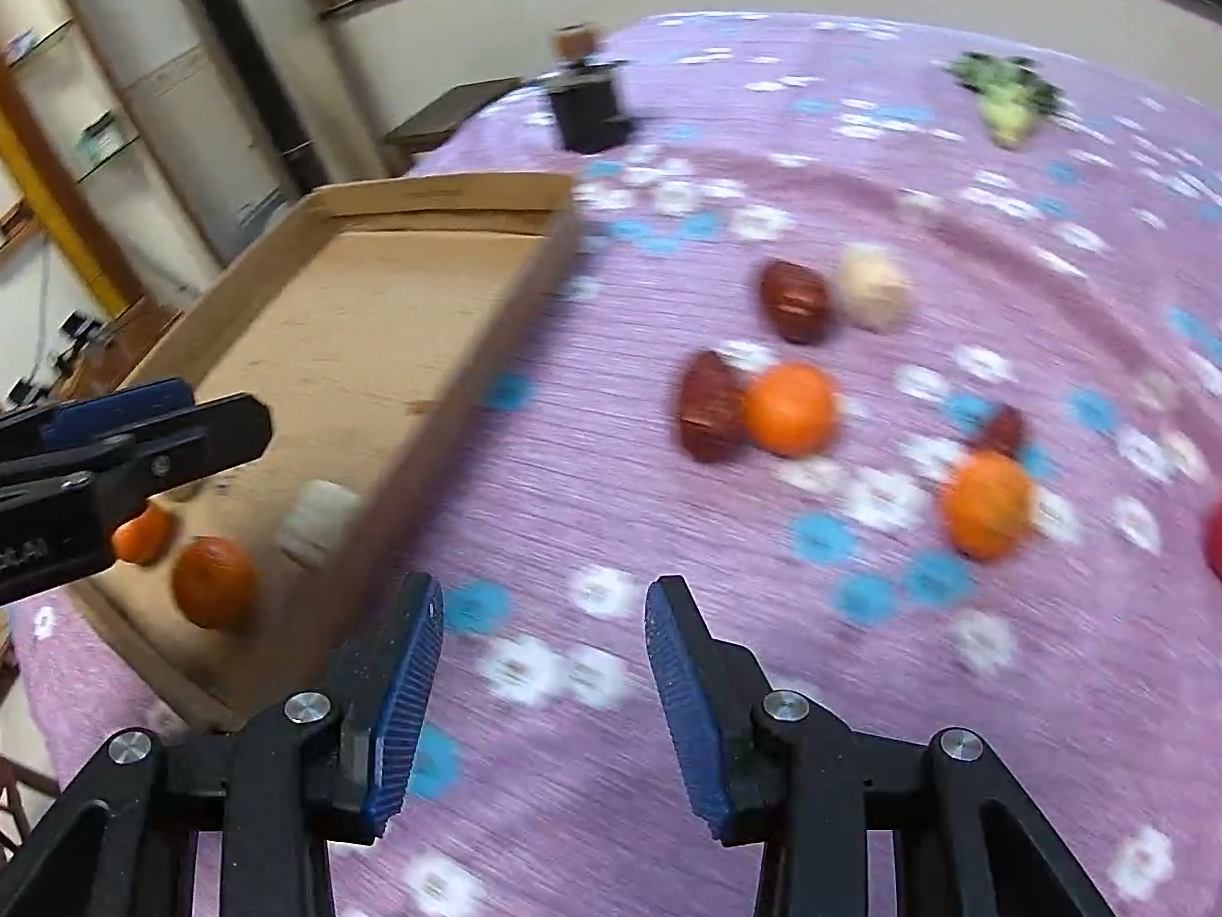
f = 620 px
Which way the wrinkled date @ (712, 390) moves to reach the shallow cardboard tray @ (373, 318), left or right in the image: left.
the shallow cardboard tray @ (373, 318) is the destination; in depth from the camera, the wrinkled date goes farther
